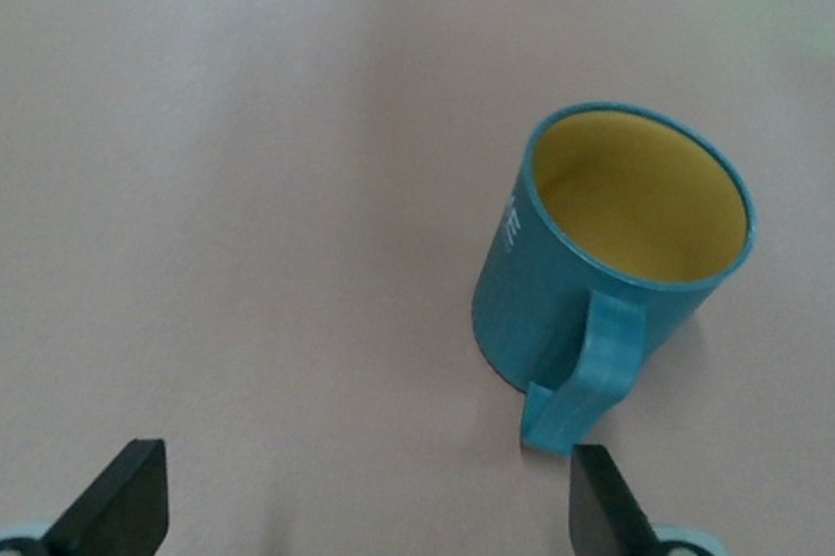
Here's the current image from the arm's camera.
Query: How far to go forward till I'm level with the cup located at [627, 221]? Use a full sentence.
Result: In the pointing direction, the distance still to close between the jaws and the cup located at [627, 221] is 11.4 centimetres.
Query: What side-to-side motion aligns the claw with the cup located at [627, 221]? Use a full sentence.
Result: The TCP must translate sideways to align with the cup located at [627, 221], by 9.5 centimetres to the right.
